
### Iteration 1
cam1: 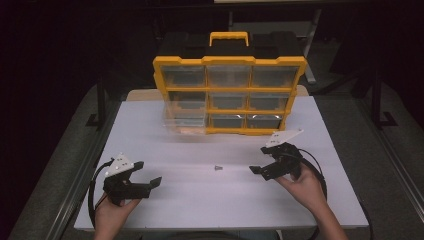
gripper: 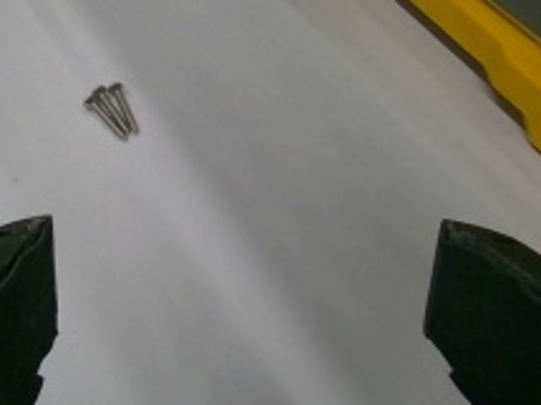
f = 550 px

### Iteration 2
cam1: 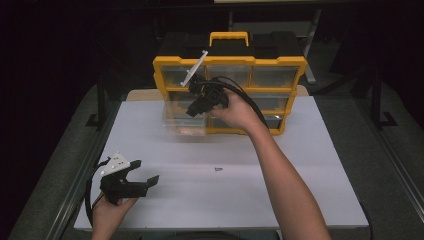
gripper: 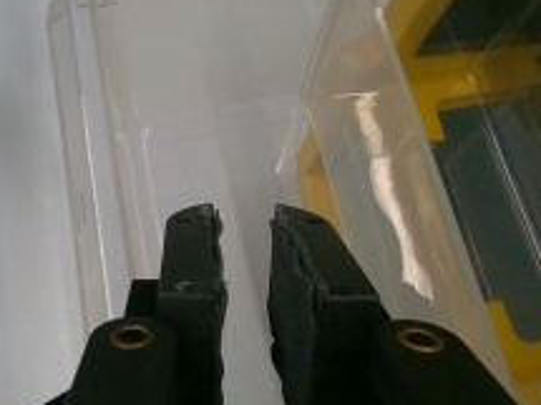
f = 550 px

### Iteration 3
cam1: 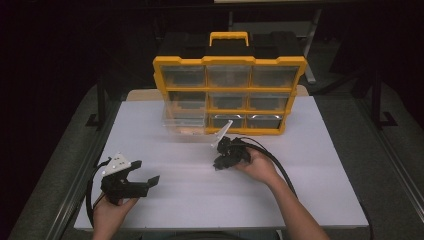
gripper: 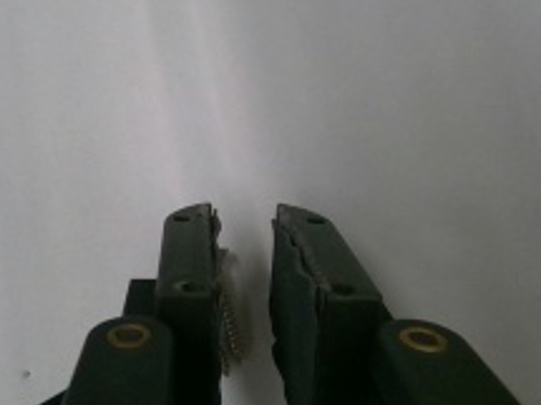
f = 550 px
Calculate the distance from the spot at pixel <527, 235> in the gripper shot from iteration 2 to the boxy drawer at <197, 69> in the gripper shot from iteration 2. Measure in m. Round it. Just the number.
0.13
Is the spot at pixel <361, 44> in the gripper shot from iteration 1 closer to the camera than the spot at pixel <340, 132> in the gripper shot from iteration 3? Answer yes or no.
no
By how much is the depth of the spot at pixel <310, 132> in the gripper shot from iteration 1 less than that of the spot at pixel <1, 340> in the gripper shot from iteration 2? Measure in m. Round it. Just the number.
0.05
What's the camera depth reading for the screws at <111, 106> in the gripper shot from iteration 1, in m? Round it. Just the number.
0.22
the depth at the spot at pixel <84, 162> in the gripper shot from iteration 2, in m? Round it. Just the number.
0.12
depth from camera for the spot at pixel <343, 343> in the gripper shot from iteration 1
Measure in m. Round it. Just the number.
0.19
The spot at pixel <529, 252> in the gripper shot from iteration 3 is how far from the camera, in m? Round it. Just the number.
0.12
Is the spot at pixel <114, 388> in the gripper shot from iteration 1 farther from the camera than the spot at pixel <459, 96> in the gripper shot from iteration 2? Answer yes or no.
no
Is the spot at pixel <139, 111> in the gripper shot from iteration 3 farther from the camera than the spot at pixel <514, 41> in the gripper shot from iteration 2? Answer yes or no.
no
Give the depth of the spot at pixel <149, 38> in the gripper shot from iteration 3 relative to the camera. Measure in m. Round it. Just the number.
0.13
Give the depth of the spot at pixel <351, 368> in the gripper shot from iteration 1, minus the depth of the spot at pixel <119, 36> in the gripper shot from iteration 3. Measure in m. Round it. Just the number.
0.05
